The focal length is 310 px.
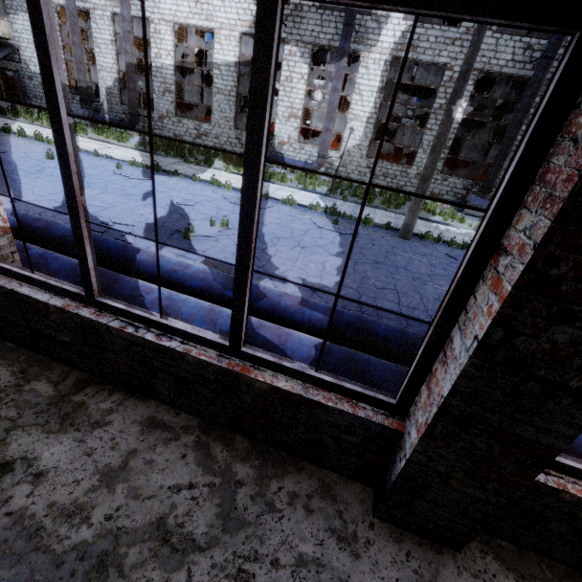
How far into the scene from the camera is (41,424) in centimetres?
239

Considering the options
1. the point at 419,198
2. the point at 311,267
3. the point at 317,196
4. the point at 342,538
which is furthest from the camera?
the point at 317,196

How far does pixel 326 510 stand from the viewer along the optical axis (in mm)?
2191

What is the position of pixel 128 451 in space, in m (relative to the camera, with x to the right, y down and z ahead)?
(-1.21, 1.20, 2.32)

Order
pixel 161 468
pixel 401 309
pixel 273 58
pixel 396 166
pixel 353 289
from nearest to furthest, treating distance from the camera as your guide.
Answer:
pixel 273 58, pixel 161 468, pixel 401 309, pixel 353 289, pixel 396 166

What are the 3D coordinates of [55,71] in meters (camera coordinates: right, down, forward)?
(-1.34, -1.26, 1.75)

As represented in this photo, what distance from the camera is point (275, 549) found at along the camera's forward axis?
1.95m

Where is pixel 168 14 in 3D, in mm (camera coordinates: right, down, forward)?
(-7414, -16835, 18564)

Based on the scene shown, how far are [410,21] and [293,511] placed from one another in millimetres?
21280

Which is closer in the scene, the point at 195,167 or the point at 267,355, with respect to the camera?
the point at 267,355

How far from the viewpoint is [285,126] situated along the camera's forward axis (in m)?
19.4

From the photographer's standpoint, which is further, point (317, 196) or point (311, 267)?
point (317, 196)

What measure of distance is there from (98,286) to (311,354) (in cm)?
220

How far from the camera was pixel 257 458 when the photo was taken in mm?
2427

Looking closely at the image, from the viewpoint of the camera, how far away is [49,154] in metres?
13.1

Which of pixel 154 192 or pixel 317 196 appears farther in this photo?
pixel 317 196

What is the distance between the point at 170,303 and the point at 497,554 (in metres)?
3.79

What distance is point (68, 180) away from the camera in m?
2.06

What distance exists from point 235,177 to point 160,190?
5.16 metres

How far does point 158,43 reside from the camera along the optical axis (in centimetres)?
1948

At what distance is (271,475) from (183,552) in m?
0.71

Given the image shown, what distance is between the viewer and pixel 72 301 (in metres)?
2.60

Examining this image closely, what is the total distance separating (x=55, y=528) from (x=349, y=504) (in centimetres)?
189
